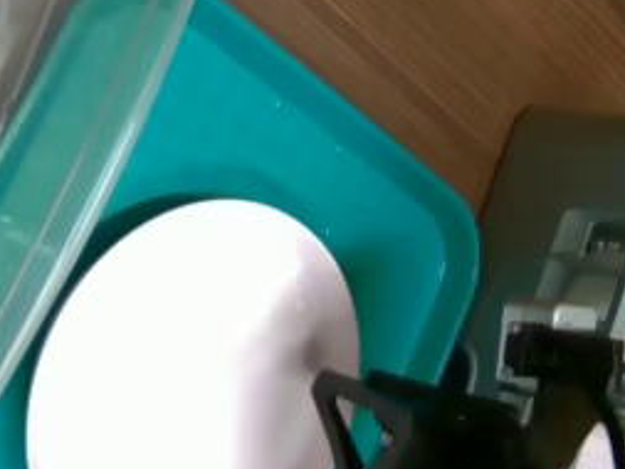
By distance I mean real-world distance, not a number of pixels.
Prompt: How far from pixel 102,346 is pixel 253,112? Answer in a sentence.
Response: As the crow flies, pixel 253,112 to pixel 102,346 is 13.5 cm.

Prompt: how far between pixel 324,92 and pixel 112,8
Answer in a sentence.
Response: The 3D distance between pixel 324,92 and pixel 112,8 comes to 15.0 cm.

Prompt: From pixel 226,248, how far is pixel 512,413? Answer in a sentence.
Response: The actual distance between pixel 226,248 and pixel 512,413 is close to 15.2 cm.

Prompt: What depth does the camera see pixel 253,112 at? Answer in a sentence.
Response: The camera is separated from pixel 253,112 by 39.5 cm.

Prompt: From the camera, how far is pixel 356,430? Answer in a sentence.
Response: In this image, the depth of pixel 356,430 is roughly 46.2 cm.

